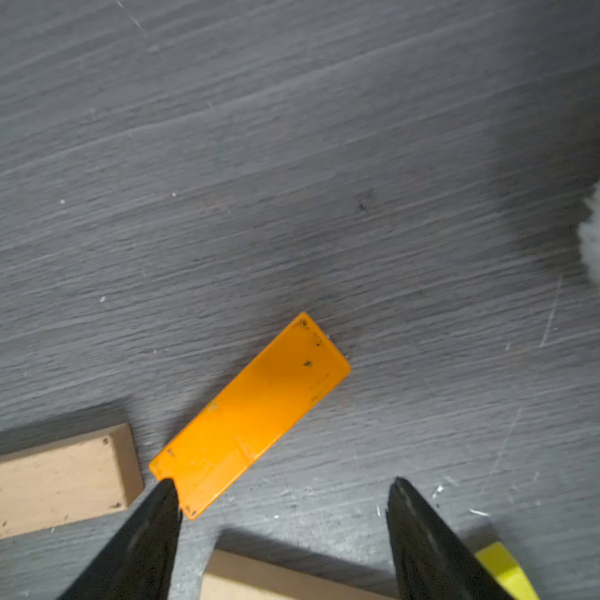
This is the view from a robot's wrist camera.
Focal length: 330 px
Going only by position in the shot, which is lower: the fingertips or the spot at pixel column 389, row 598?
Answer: the spot at pixel column 389, row 598
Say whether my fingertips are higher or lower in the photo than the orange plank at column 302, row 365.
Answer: lower
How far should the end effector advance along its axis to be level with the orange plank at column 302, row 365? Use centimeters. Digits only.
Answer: 4.6
